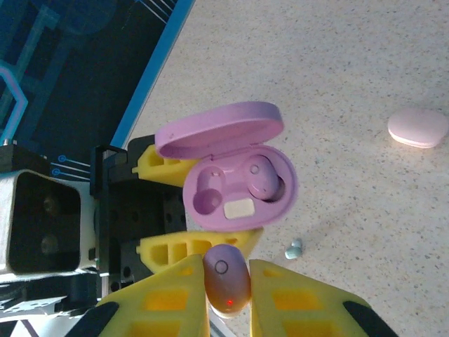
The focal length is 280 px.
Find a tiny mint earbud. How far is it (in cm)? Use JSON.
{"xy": [293, 248], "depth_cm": 37.5}
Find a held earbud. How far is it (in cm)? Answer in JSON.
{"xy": [226, 275], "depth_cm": 8.3}
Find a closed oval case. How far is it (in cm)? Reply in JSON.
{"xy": [418, 128], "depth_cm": 31.0}
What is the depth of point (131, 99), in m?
0.735
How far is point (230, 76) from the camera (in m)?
0.534
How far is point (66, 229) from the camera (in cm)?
12.6
